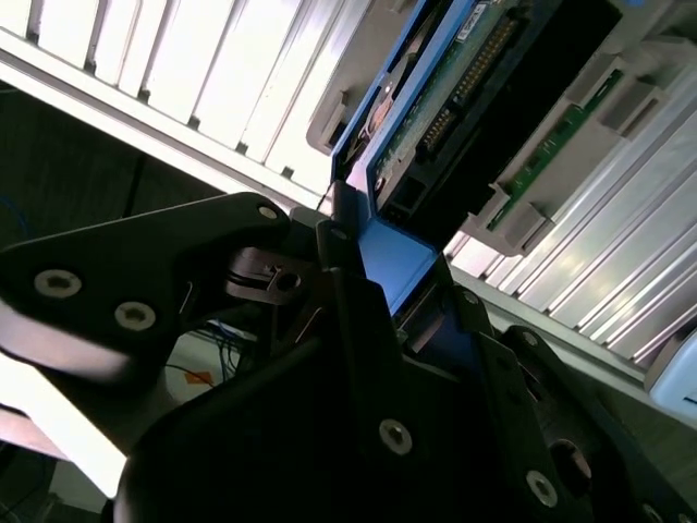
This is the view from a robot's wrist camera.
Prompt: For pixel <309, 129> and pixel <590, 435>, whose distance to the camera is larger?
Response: pixel <309, 129>

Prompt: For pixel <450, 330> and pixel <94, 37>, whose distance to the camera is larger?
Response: pixel <94, 37>

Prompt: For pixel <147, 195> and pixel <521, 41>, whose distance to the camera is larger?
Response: pixel <147, 195>

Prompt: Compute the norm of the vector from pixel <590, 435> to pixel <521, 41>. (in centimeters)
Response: 9.2

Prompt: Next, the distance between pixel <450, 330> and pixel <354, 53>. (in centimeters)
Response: 24.4

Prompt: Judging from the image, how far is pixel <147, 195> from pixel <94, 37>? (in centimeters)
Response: 103.4

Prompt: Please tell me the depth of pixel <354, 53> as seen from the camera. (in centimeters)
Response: 29.5

